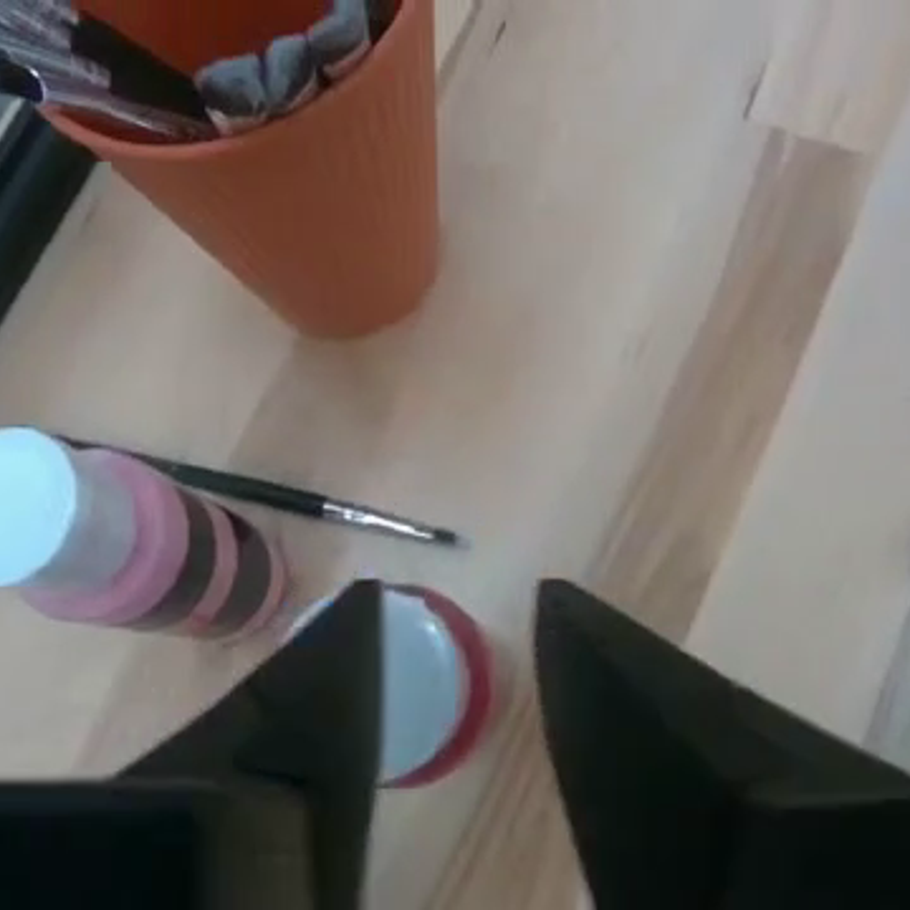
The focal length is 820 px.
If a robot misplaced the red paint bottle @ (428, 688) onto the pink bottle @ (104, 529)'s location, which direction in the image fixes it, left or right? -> Right.
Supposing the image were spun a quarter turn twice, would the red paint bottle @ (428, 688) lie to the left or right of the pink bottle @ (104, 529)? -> Left.
